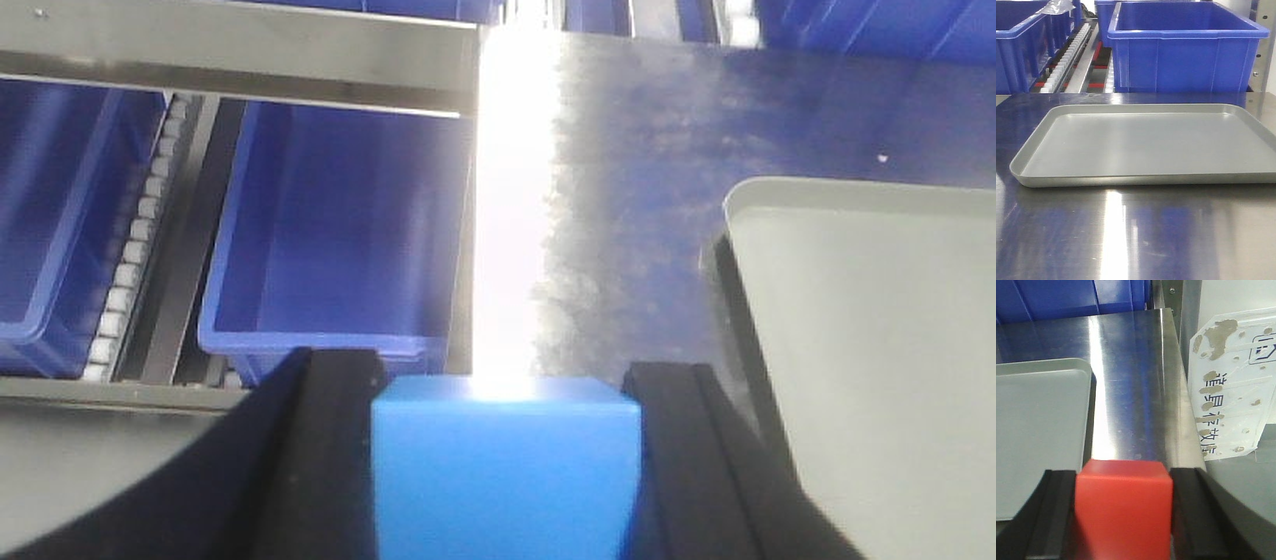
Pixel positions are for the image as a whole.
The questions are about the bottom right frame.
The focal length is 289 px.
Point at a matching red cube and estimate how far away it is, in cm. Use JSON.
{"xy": [1124, 510], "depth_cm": 9.5}
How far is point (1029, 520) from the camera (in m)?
0.08
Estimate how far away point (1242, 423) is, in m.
1.06
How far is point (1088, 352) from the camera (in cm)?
47.9
